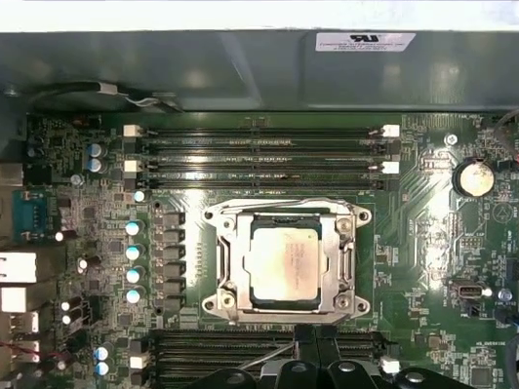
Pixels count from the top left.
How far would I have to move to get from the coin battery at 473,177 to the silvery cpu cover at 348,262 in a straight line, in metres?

0.089 m

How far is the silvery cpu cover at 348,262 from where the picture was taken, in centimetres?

22.9 cm

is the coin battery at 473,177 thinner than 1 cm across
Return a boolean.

false

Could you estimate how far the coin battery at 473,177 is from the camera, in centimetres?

22.7 cm

